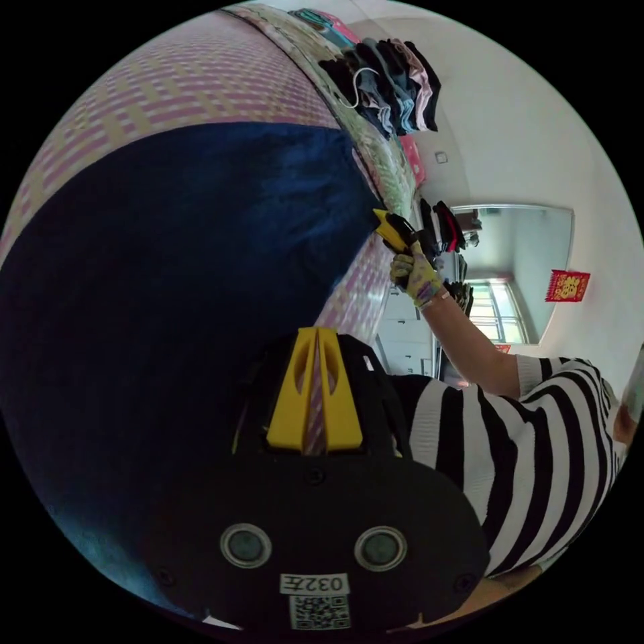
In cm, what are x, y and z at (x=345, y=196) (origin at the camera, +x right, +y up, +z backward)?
(2.9, 18.6, -22.8)

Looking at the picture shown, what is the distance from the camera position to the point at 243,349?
0.389ft

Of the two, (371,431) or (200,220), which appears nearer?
(371,431)

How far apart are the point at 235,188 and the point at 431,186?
178.5cm

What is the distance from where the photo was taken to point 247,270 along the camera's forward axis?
0.397 ft

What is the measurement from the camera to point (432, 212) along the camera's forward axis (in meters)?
1.133

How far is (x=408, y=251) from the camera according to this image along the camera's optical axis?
320 mm

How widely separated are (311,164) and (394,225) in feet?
0.652

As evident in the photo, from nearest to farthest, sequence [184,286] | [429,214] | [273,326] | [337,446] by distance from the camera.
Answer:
[337,446] < [184,286] < [273,326] < [429,214]

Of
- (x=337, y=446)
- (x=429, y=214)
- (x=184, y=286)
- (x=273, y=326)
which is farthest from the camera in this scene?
(x=429, y=214)

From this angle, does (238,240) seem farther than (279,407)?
Yes

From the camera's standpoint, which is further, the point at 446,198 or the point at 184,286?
the point at 446,198

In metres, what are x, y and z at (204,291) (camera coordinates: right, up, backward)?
(-0.071, 0.022, -0.096)

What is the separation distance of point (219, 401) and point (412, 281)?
13.12 inches

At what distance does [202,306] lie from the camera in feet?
0.312

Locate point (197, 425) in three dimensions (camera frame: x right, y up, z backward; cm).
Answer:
(-7.5, -5.7, -8.7)

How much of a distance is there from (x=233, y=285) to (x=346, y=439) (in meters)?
0.108

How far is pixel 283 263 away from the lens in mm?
148

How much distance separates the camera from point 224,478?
0.134 feet

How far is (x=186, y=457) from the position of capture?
0.077 metres

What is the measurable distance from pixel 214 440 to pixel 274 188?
19.8 cm

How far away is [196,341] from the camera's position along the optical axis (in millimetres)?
92

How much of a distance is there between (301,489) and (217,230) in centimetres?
13.7
